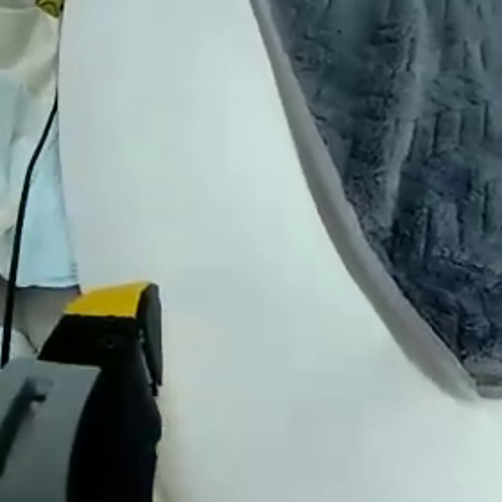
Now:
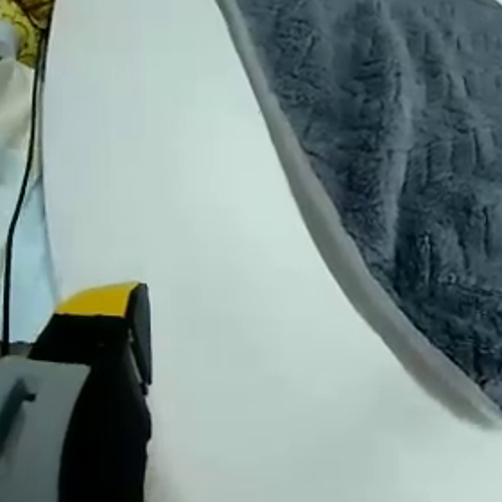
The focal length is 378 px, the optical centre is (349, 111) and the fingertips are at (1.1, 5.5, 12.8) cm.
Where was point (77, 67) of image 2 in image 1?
[94, 25]
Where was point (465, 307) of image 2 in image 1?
[455, 282]
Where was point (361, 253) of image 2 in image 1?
[359, 221]
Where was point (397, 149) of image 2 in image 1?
[404, 118]
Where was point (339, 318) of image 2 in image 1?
[334, 283]
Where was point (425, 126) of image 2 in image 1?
[436, 95]
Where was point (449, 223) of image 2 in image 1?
[449, 196]
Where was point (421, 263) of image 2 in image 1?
[417, 235]
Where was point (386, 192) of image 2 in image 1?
[389, 161]
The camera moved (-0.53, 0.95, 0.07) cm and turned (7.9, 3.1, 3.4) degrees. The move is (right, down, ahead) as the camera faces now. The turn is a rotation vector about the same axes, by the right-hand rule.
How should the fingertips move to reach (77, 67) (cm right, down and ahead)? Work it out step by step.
Match in image 1: (94, 25)
Lens distortion: too large to triangulate
Depth by eye ≈ 18.8 cm
Right of the camera ≈ -16.7 cm
Down from the camera ≈ -2.8 cm
From the fingertips = (right, down, depth) - fingertips = (-16.7, -2.8, 18.8) - (1.1, 5.5, 12.8) = (-17.8, -8.3, 6.0) cm
Would the fingertips close on that exact spot? no
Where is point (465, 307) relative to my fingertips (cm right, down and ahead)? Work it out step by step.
Match in image 1: (455, 282)
Lens distortion: too large to triangulate
Depth by eye ≈ 14.1 cm
Right of the camera ≈ 5.0 cm
Down from the camera ≈ 8.4 cm
From the fingertips = (right, down, depth) - fingertips = (5.0, 8.4, 14.1) - (1.1, 5.5, 12.8) = (3.9, 2.9, 1.3) cm
Would the fingertips close on that exact spot? no
